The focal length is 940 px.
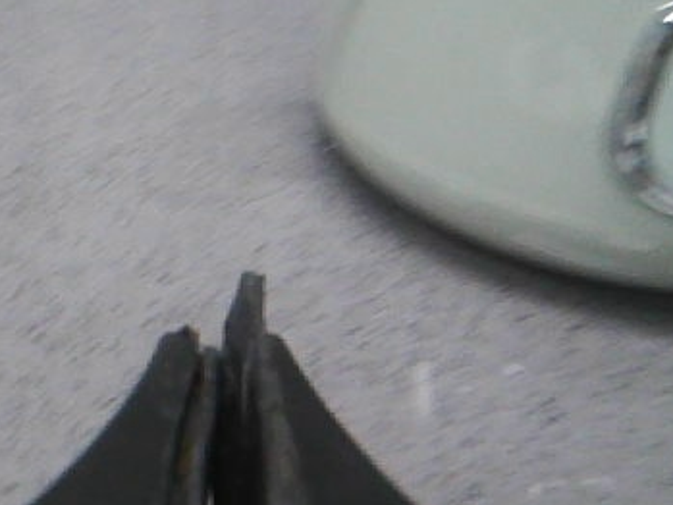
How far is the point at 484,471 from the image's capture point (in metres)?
0.265

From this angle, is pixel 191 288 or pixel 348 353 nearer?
pixel 348 353

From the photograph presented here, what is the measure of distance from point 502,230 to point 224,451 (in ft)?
0.742

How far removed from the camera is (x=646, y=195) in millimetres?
294

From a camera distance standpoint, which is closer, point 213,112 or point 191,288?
point 191,288

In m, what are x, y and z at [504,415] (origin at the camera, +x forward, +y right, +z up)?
(0.285, 0.048, -0.047)

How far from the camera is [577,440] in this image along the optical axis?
27.9 centimetres

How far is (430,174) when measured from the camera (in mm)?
328

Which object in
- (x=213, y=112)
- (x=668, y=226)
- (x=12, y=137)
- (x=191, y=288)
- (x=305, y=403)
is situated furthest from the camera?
(x=213, y=112)

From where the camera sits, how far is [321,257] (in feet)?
1.127

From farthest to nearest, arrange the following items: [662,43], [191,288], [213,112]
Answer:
[213,112], [191,288], [662,43]

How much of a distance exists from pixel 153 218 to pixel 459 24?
0.135 meters

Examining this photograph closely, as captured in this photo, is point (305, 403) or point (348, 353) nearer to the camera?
point (305, 403)

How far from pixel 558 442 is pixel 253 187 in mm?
161

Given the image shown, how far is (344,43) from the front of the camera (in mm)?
352

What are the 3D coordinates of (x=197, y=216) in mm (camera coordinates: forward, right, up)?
(359, -53, 14)

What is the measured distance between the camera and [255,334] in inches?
4.52

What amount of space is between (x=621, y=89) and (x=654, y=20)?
2.2 centimetres

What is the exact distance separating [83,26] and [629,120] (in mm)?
341

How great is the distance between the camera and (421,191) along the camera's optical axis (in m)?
0.336

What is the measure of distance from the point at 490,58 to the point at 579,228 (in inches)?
2.38

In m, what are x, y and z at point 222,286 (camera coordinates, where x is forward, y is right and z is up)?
(0.323, -0.039, -0.012)

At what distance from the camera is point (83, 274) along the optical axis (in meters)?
0.320
